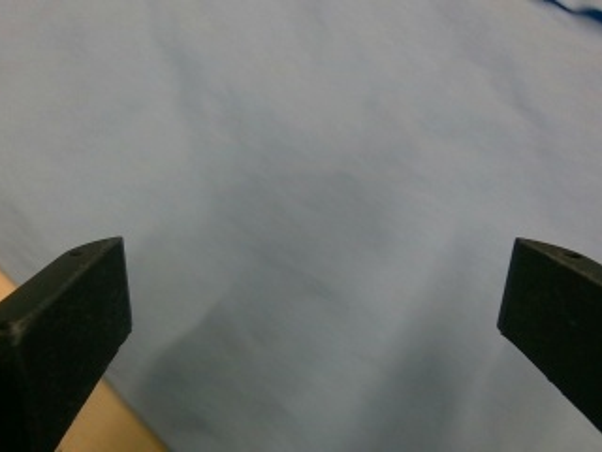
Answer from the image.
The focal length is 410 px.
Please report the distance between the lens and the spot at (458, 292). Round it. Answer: approximately 13 cm
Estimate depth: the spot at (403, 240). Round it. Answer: approximately 13 cm
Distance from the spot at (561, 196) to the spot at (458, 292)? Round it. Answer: approximately 5 cm
